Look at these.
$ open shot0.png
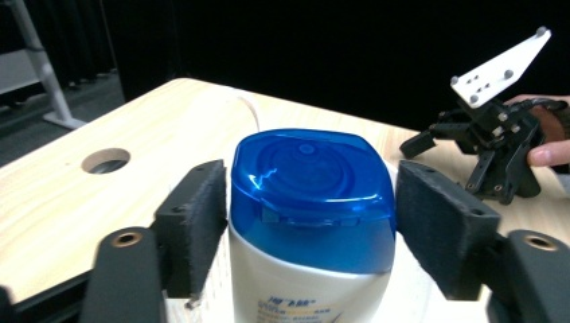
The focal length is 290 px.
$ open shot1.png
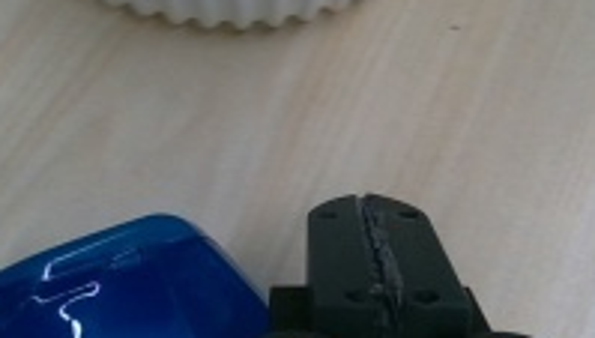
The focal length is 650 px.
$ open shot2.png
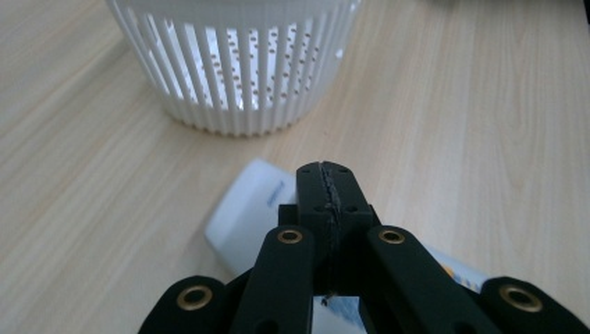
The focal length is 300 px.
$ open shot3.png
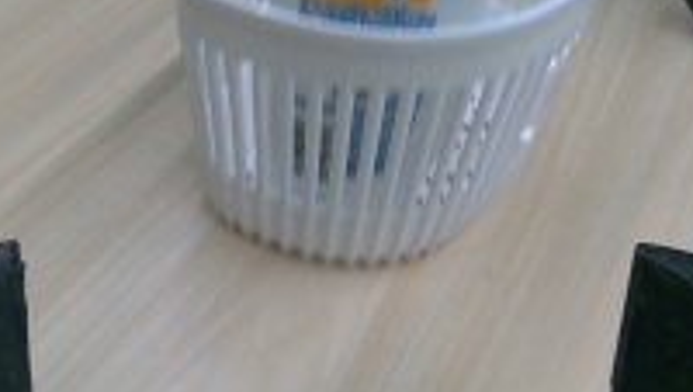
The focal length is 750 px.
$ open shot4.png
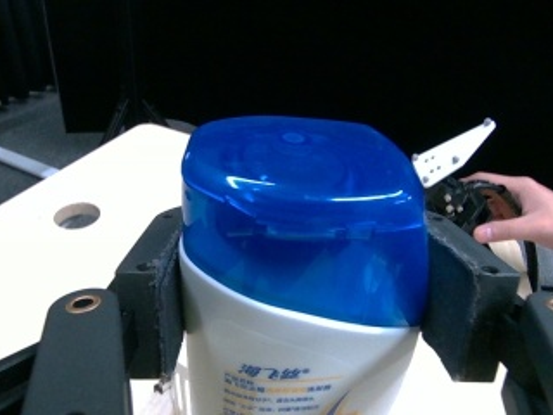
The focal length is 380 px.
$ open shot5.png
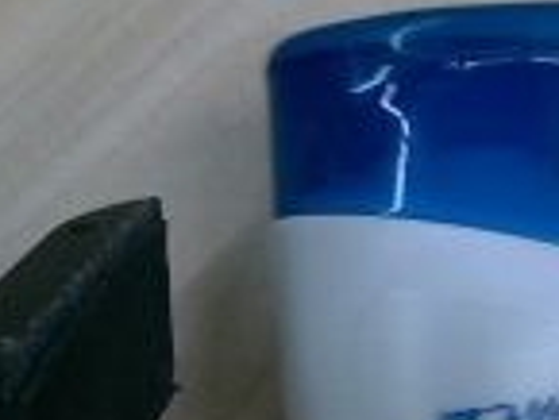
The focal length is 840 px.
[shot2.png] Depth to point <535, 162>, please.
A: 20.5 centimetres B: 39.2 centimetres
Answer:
A: 20.5 centimetres
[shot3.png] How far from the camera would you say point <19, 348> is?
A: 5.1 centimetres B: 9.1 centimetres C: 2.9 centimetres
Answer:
B: 9.1 centimetres
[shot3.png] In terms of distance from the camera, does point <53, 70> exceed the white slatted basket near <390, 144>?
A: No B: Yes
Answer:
B: Yes
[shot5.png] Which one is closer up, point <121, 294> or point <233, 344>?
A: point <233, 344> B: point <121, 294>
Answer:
B: point <121, 294>
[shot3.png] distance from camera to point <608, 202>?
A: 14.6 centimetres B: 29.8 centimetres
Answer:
B: 29.8 centimetres
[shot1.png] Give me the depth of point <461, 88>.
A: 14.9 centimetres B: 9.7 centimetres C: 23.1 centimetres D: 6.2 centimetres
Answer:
A: 14.9 centimetres
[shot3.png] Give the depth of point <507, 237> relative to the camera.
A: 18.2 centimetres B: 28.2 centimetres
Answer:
B: 28.2 centimetres
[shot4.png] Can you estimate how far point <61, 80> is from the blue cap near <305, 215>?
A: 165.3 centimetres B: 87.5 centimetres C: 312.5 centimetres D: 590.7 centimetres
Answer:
A: 165.3 centimetres
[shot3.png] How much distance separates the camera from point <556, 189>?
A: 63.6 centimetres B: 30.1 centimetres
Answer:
B: 30.1 centimetres
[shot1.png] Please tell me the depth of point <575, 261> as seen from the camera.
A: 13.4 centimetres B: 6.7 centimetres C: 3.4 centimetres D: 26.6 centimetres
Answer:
A: 13.4 centimetres
